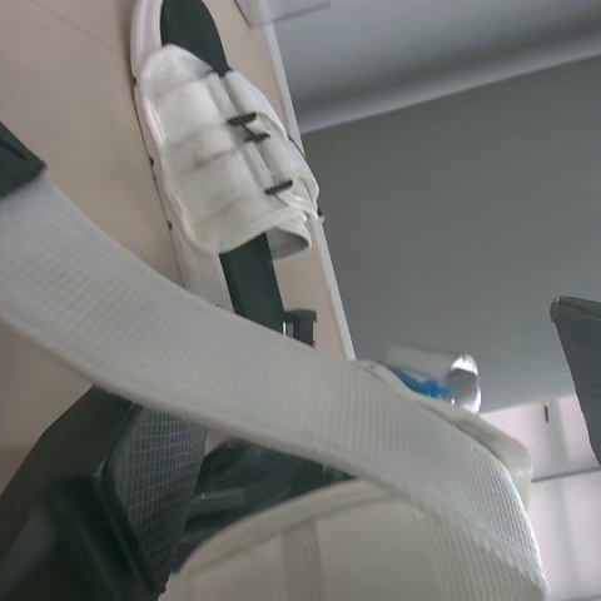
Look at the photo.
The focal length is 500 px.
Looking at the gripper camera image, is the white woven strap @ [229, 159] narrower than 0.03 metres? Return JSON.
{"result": false}

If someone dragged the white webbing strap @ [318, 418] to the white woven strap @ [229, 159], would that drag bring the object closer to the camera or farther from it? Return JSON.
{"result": "farther"}

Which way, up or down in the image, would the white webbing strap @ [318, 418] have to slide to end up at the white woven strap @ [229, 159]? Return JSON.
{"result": "up"}

